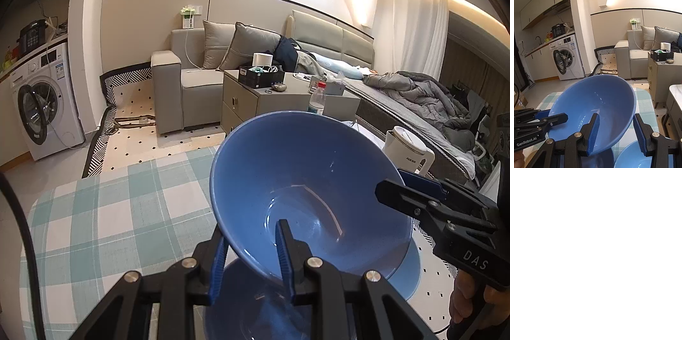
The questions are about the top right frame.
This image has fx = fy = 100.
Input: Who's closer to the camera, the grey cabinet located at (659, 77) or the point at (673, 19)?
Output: The grey cabinet located at (659, 77).
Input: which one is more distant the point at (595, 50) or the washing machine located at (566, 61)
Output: The point at (595, 50).
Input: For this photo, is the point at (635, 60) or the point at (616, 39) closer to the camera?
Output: The point at (635, 60).
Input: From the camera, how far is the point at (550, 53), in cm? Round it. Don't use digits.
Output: One hundred eighty-five centimetres.
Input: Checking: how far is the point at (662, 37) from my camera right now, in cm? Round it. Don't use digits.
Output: One hundred seven centimetres.
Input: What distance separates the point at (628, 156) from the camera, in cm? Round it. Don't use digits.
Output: Seventeen centimetres.
